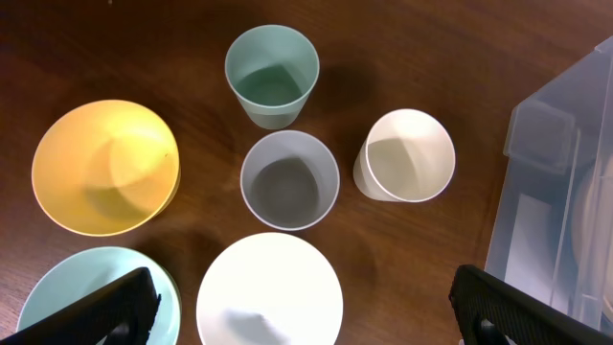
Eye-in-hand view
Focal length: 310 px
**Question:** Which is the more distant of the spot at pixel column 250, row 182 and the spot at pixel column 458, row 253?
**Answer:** spot at pixel column 458, row 253

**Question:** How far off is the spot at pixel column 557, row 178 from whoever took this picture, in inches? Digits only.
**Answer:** 13.7

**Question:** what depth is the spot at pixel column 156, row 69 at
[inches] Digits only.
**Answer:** 13.2

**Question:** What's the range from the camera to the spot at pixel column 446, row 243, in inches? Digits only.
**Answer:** 12.7

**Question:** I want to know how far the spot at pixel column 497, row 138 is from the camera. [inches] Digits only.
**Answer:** 13.9

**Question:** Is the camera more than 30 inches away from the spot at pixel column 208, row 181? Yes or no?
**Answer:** no

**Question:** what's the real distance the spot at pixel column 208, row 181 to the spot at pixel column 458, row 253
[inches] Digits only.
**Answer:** 10.6

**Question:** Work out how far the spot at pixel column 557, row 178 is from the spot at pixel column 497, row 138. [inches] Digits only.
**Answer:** 3.2

